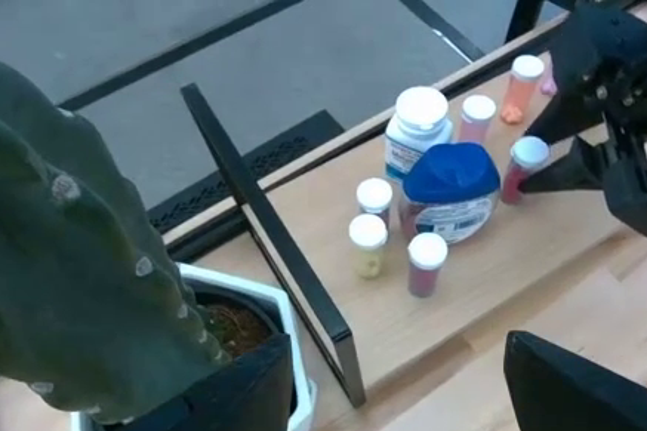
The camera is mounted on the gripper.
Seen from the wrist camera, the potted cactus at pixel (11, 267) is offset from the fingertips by 0.080 m to the left.
